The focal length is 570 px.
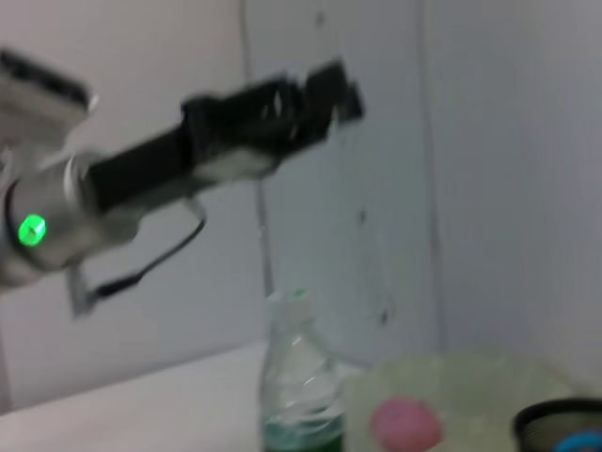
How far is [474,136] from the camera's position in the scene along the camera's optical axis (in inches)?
23.04

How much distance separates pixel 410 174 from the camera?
672 mm

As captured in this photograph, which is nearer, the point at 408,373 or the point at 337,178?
the point at 408,373

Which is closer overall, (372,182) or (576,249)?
(576,249)

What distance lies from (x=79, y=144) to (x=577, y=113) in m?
0.639

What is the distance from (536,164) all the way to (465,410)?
0.248 metres

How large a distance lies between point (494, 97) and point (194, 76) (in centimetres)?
50.3

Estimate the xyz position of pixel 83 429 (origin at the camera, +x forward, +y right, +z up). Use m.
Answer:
(0.652, -0.254, -0.230)

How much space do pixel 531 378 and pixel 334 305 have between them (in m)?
0.354

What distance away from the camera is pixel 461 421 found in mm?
554

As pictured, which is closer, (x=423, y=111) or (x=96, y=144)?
(x=423, y=111)

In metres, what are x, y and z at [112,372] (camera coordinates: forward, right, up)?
(0.852, -0.289, -0.215)

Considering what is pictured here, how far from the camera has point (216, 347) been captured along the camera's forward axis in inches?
36.57

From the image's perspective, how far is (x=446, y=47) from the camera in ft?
1.969

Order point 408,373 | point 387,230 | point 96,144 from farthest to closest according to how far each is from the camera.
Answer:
1. point 96,144
2. point 387,230
3. point 408,373

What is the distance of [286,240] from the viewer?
0.942 m

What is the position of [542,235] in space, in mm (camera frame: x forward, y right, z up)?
(536, 219, -8)

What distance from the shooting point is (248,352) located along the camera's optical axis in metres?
0.875

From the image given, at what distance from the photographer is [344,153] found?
777mm

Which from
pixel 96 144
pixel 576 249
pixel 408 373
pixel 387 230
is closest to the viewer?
pixel 576 249

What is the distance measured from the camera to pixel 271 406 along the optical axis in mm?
396

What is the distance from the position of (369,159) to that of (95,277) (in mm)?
431

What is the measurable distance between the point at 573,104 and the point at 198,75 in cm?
58.3
